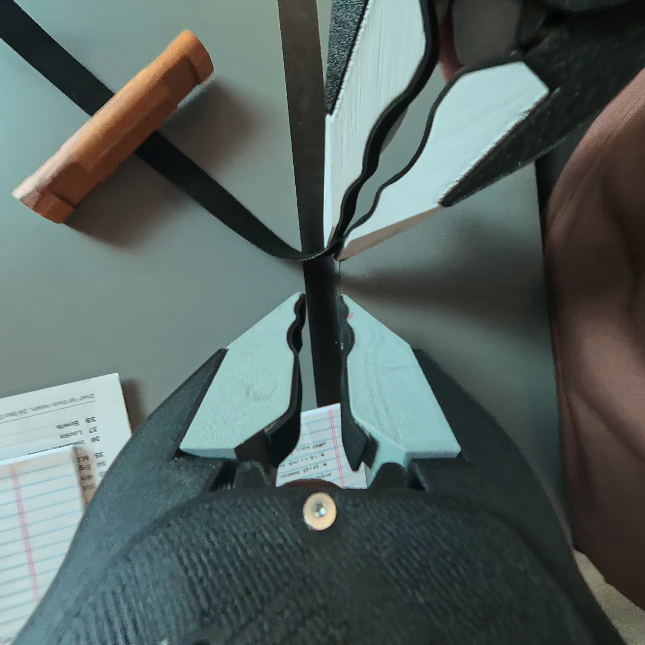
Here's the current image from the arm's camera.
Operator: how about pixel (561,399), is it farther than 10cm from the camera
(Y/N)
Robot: Y
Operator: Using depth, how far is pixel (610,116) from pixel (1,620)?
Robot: 43.1cm
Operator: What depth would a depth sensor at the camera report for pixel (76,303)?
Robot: 14.5cm
